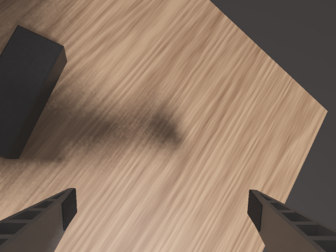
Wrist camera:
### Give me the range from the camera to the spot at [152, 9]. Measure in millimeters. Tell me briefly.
In this image, the depth of the spot at [152, 9] is roughly 194 mm.

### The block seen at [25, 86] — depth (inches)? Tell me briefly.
Seen from the camera, the block seen at [25, 86] lies at a depth of 5.2 in.

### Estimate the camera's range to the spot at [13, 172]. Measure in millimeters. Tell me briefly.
In this image, the depth of the spot at [13, 172] is roughly 149 mm.

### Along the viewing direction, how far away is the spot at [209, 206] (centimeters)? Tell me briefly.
In this image, the depth of the spot at [209, 206] is roughly 18.6 cm.

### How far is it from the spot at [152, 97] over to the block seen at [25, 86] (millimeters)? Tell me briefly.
The distance of the spot at [152, 97] from the block seen at [25, 86] is about 84 mm.

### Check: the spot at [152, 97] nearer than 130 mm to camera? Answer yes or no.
no

